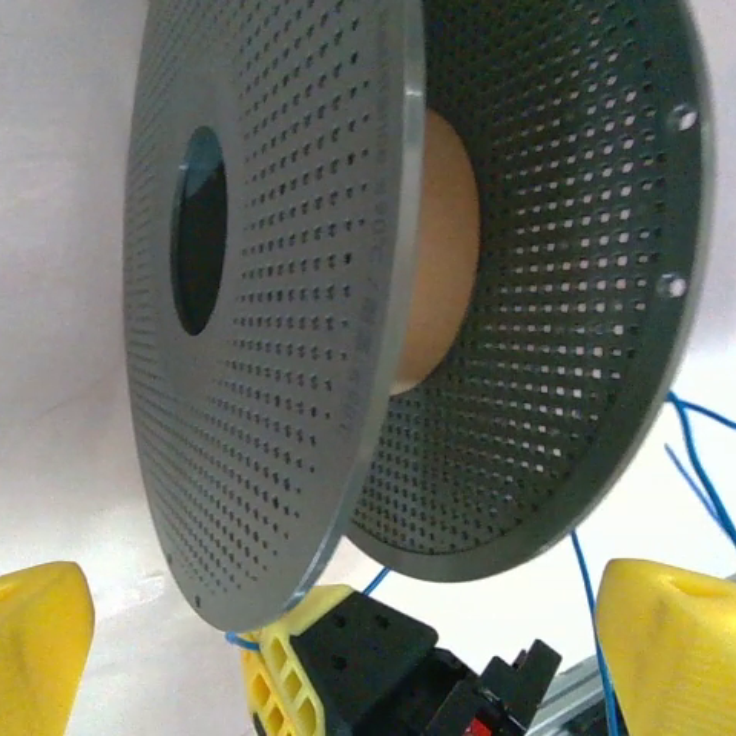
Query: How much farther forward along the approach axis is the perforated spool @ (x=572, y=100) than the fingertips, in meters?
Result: 0.077 meters
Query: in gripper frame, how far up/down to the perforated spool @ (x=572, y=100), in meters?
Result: up 0.068 meters
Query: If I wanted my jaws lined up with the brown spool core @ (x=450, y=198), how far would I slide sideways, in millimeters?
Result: right 27 millimeters
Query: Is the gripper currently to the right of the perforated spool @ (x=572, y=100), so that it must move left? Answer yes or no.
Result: no
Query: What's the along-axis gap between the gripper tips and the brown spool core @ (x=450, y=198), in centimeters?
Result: 8.4 centimeters
